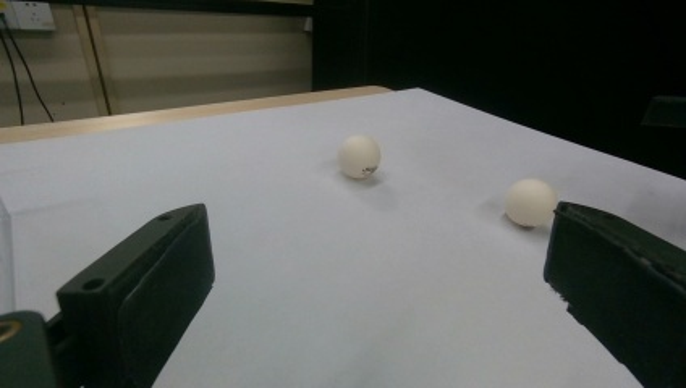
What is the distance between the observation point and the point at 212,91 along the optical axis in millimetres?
1542

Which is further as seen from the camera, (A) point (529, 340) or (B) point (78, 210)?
(B) point (78, 210)

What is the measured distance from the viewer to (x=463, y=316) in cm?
20.5

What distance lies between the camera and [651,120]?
0.29m

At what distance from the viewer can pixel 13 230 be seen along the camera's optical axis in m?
0.22

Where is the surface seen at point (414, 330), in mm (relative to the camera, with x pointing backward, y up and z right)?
(-193, -75, 39)

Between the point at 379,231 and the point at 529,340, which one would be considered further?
the point at 379,231

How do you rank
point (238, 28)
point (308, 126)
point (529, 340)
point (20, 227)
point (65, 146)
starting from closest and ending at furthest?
point (529, 340) → point (20, 227) → point (65, 146) → point (308, 126) → point (238, 28)

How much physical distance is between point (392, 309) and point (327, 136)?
0.811 ft

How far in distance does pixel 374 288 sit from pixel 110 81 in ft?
4.78

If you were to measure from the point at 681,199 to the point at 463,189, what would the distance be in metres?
0.26

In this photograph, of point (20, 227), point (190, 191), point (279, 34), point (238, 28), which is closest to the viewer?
point (20, 227)

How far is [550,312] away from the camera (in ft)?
0.70

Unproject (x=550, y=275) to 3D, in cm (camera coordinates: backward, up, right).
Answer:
(-8.4, -2.0, 5.0)

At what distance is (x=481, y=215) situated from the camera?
0.991 ft

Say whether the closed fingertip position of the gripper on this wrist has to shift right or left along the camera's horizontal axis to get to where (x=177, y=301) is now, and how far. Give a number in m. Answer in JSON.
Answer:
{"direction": "left", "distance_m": 0.043}

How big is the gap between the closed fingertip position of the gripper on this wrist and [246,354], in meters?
0.11

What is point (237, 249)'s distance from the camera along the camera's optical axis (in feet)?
0.76

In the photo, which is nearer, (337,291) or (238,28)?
(337,291)

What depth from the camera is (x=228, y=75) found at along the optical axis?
1556 millimetres

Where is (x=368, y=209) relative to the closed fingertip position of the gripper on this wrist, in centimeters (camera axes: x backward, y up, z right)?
(-17.6, -0.5, 1.1)

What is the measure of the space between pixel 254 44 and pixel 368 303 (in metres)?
1.60

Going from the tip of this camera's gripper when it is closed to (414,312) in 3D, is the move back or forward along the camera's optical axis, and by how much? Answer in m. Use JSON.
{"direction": "forward", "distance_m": 0.090}

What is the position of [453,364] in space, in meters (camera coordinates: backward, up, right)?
(-0.178, -0.087, 0.056)

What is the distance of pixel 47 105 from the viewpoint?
1.19m

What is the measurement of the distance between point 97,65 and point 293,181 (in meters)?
1.31

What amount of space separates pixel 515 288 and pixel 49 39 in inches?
58.78
